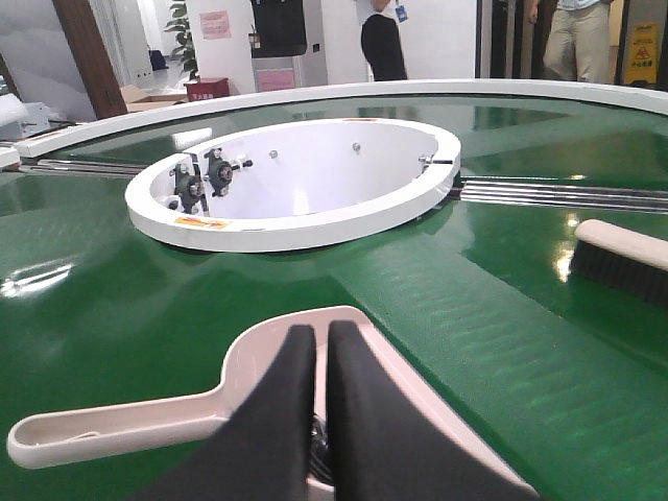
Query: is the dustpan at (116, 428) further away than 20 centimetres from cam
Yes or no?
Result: yes
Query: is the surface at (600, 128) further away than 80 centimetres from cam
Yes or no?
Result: yes
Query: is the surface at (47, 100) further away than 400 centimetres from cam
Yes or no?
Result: no
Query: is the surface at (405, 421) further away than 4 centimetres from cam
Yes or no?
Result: yes
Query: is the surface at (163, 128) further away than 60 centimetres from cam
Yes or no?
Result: yes
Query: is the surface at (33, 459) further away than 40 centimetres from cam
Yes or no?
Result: no
